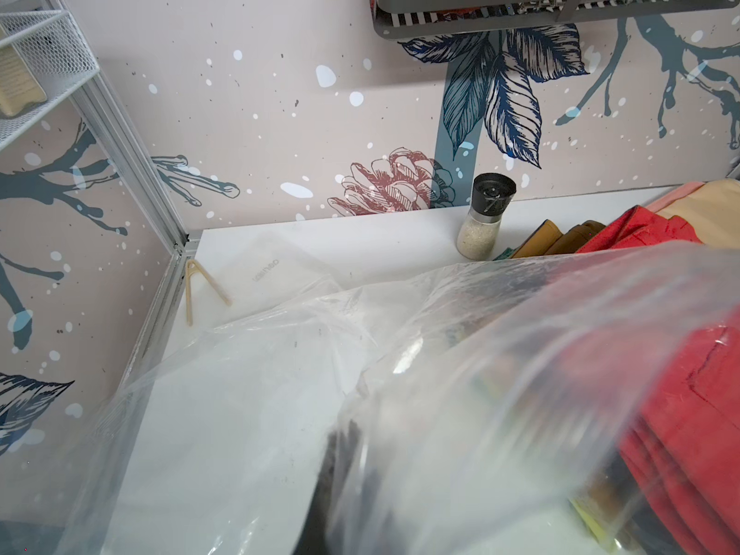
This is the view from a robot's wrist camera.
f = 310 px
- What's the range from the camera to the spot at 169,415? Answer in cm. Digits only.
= 40.1
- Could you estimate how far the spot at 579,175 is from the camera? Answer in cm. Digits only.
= 70.2
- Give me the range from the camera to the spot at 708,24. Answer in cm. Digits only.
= 54.1
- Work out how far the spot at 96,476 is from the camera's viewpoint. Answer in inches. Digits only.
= 14.1
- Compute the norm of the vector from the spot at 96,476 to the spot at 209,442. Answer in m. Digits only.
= 0.137
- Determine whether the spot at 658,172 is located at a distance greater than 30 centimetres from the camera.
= yes
